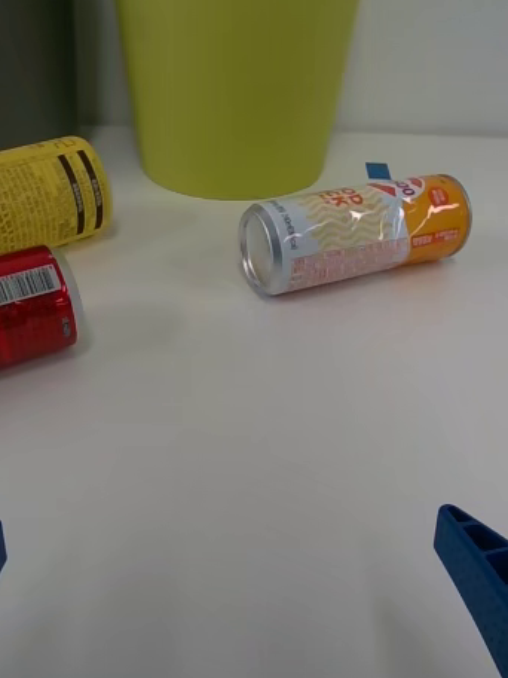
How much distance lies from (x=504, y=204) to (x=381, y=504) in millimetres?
325

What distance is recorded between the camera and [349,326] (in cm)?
32.7

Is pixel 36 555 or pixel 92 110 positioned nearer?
pixel 36 555

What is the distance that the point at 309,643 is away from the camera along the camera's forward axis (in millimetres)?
185

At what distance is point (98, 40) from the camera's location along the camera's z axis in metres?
0.519

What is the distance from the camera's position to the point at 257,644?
18.4cm

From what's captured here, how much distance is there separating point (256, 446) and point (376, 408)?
6.2 cm

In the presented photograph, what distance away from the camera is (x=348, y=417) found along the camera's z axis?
0.884ft

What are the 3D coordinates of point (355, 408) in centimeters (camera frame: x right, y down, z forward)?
(4.7, 3.2, 27.4)

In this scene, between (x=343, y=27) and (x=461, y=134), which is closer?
(x=343, y=27)

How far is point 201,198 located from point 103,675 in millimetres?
354

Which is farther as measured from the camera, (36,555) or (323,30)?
(323,30)

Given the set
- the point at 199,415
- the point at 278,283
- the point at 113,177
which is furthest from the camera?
the point at 113,177

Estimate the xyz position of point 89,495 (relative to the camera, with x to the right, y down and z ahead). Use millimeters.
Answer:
(-65, 62, 226)

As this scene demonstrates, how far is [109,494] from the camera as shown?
22.7cm

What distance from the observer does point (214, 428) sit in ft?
0.849

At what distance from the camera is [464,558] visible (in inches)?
5.11

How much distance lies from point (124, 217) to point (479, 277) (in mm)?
246

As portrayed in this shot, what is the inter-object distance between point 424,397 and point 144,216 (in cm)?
24.7

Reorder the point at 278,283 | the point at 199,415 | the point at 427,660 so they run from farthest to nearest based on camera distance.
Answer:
the point at 278,283 > the point at 199,415 > the point at 427,660

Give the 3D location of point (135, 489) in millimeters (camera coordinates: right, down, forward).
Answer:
(-48, 61, 230)

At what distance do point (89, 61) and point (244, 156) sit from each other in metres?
0.210

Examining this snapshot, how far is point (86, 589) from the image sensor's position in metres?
0.194
